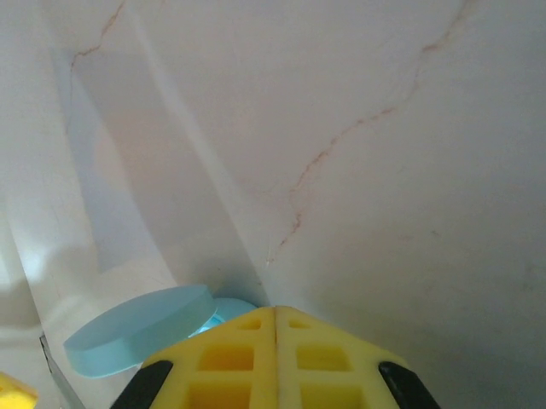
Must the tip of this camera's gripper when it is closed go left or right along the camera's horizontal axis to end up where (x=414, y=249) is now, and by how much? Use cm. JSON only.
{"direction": "right", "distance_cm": 3.0}

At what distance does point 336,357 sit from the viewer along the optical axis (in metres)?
0.071

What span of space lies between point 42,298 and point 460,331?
0.552 meters

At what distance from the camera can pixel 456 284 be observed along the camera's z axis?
0.068m

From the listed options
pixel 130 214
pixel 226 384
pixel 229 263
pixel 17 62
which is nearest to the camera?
pixel 226 384

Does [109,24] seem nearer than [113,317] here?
No

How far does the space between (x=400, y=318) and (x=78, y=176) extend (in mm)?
210

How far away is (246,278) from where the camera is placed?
11.7cm

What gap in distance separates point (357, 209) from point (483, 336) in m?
0.036

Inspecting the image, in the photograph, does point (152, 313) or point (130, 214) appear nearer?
point (152, 313)

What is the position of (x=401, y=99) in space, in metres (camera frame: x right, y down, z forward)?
(0.026, -0.021, 0.066)

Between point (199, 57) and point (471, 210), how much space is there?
0.285 feet

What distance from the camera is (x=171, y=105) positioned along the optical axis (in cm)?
12.2

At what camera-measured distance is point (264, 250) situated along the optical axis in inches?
4.21

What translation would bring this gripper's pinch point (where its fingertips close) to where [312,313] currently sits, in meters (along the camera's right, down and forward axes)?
(0.011, -0.001, 0.006)

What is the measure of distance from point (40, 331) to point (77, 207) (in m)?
0.522

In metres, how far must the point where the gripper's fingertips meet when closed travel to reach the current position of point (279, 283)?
0.015

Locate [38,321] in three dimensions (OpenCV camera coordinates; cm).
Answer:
(-42.2, 21.3, 60.2)

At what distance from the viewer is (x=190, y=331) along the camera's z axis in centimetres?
9.7

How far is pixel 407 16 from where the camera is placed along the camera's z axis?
0.061 m

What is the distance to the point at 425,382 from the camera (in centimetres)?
7.9

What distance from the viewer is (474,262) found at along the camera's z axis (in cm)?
6.4

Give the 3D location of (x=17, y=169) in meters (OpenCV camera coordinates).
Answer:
(-0.268, -0.037, 0.351)

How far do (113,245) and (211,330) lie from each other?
15.2 centimetres

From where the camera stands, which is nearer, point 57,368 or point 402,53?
point 402,53

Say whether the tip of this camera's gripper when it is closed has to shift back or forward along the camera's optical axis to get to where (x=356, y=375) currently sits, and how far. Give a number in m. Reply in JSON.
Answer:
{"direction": "back", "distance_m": 0.035}

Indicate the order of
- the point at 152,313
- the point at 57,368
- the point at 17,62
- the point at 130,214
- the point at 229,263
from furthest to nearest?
the point at 57,368 → the point at 17,62 → the point at 130,214 → the point at 229,263 → the point at 152,313
